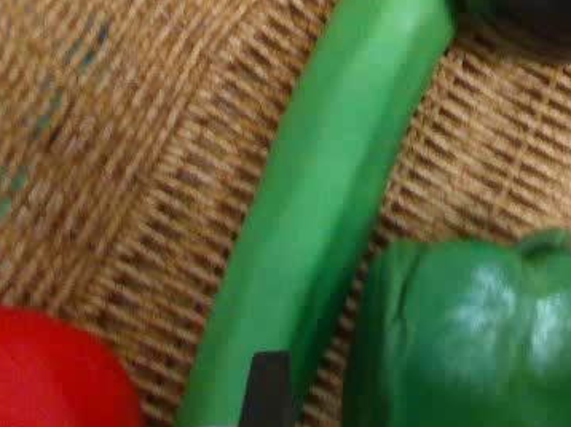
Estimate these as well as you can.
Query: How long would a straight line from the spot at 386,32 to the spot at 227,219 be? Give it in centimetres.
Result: around 6.1cm
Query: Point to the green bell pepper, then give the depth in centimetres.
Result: 503,365, 19.1cm
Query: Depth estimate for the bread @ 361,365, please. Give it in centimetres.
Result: I can't tell, because I don't see any bread.
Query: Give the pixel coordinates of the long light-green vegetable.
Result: 329,190
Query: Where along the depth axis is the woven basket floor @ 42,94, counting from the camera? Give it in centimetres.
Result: around 24.4cm
